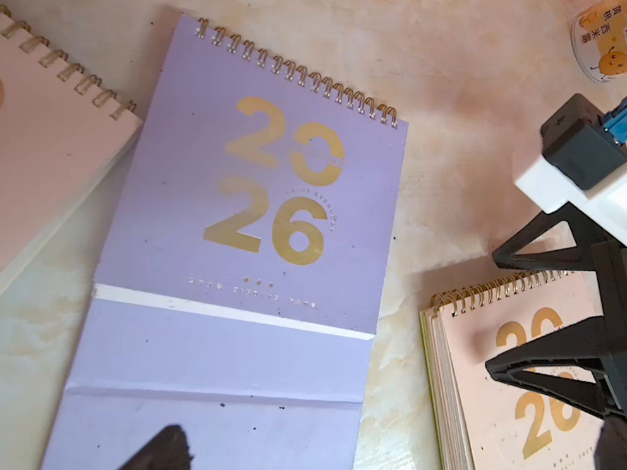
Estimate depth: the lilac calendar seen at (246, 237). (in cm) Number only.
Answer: 23.7
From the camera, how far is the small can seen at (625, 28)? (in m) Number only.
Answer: 0.331
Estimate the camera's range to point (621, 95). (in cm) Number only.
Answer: 40.3
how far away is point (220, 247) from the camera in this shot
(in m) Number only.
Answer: 0.232
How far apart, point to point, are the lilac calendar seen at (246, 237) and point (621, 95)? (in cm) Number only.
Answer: 42.9
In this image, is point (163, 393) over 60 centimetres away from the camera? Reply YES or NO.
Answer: NO
